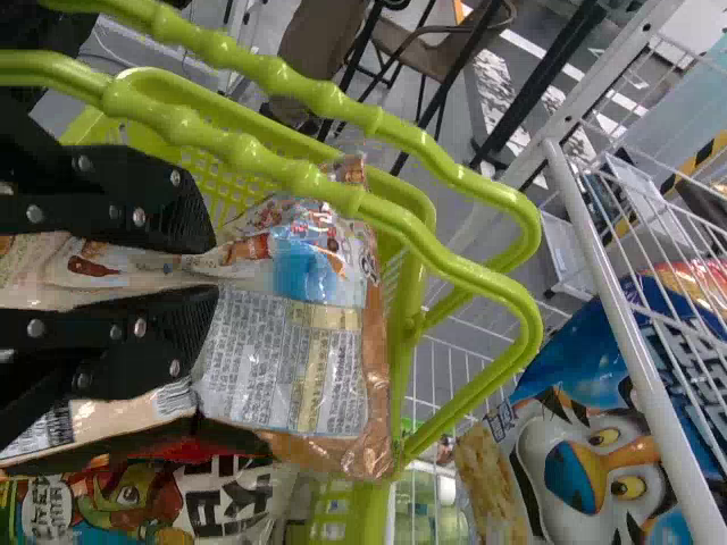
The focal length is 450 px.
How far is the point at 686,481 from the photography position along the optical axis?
0.172 metres

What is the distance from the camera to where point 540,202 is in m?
2.514

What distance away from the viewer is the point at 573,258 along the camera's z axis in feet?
6.913

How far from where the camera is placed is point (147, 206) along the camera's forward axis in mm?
130

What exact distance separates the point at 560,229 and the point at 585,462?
2078 mm

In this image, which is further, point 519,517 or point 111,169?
point 519,517

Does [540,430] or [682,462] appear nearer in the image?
[682,462]

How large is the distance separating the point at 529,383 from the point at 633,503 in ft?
0.457

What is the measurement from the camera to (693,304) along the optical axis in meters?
0.358

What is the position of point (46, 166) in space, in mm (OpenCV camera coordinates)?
(-73, -24, 101)

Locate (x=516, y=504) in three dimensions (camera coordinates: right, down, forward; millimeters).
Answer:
(127, 203, 383)

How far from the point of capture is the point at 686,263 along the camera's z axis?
1.289 feet

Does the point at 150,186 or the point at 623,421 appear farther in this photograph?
the point at 623,421

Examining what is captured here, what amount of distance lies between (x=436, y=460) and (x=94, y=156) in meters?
0.683

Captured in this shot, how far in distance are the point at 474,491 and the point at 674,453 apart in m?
0.287

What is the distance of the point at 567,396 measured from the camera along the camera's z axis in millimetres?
390

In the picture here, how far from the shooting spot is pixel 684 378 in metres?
0.333

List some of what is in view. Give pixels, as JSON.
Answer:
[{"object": "snack bag", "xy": [284, 352]}]
